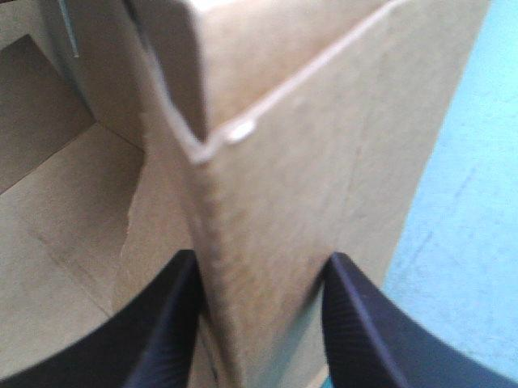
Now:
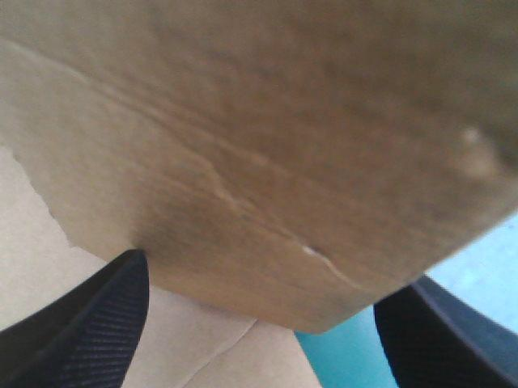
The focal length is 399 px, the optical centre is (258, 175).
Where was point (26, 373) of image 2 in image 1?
on the gripper
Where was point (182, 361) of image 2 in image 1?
out of view
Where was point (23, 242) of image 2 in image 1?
out of view
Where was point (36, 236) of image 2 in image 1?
out of view
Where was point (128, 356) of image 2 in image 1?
on the gripper
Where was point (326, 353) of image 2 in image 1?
out of view
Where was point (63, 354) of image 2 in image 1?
on the gripper
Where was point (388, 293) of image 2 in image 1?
on the gripper
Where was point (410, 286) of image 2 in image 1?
on the gripper
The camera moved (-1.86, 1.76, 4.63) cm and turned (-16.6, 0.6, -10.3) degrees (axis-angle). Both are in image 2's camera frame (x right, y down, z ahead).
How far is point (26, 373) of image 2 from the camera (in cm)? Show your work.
In image 1: it moves with the camera, so can't triangulate
Depth ≈ 6.1 cm
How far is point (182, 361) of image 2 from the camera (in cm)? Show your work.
In image 1: out of view, so can't triangulate
Depth ≈ 15.8 cm
